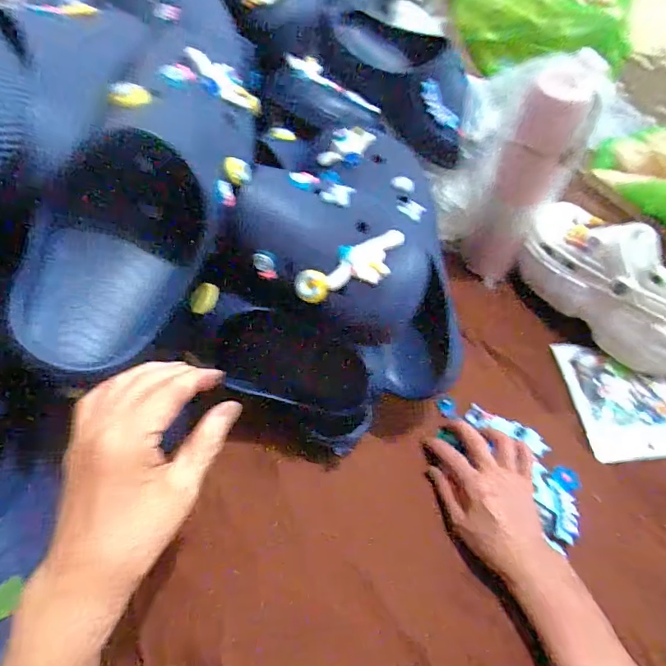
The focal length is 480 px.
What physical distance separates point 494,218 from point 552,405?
235 millimetres

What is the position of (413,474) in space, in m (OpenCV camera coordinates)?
(0.079, 0.140, 0.476)

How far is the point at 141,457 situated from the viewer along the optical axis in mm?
246

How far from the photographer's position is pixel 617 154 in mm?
676

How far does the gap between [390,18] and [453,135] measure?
27.3 cm

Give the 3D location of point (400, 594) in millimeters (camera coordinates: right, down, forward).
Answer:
(59, 231, 426)

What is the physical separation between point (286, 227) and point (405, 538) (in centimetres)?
30.3

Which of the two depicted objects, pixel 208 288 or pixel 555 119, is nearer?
pixel 208 288

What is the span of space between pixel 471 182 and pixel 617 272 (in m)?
0.202

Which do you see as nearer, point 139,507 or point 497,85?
point 139,507

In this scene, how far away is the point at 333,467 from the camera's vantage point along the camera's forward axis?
18.91 inches

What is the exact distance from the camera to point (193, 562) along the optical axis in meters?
0.422

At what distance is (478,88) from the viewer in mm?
599

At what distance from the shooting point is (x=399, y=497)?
0.464 metres

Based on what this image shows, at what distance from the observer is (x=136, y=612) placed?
0.394 m

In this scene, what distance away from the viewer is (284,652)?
0.400m

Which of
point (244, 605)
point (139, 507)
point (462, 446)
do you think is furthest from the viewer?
point (462, 446)

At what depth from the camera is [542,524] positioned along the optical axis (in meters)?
0.446

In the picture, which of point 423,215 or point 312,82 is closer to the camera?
point 423,215

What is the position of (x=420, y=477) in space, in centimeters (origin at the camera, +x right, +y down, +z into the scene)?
(8.6, 14.2, 47.5)

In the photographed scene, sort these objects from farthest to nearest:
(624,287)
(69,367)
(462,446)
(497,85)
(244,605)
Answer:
(497,85) > (624,287) > (462,446) > (244,605) > (69,367)

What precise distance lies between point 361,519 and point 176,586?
172 mm

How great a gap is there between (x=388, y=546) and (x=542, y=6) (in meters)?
0.841
